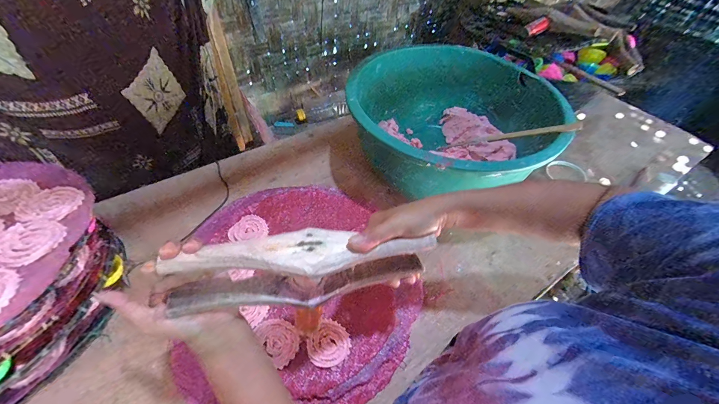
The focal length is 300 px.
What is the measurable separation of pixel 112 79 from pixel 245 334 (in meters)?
0.530

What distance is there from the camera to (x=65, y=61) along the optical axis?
49.7 centimetres

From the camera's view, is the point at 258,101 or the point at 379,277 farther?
the point at 258,101

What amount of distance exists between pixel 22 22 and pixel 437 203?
0.649 metres

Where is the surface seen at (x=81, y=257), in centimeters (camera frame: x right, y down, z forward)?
(-43.2, 8.7, 47.1)

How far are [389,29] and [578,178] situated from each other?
70.8 centimetres

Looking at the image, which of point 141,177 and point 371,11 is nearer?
point 141,177

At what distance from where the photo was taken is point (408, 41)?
3.433 feet

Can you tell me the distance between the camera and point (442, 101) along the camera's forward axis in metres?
0.833

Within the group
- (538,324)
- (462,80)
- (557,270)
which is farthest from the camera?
(462,80)

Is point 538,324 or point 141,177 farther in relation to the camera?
point 141,177

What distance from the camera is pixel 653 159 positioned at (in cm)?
82.4

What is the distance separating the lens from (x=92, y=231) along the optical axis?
500 mm

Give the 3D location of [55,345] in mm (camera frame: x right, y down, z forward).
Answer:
(-440, 207, 438)

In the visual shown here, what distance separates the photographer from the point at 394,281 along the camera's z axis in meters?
0.390

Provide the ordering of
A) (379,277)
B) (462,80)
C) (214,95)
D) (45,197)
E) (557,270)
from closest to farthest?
(379,277), (45,197), (557,270), (214,95), (462,80)

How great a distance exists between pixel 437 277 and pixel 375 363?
0.196 metres

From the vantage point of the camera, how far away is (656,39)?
1.900 meters

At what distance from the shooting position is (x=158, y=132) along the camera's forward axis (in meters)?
0.650

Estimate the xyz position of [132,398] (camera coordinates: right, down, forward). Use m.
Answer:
(-0.319, 0.276, 0.426)

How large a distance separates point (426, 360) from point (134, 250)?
1.835 ft

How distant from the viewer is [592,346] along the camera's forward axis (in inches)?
9.20

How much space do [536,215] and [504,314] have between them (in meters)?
0.141
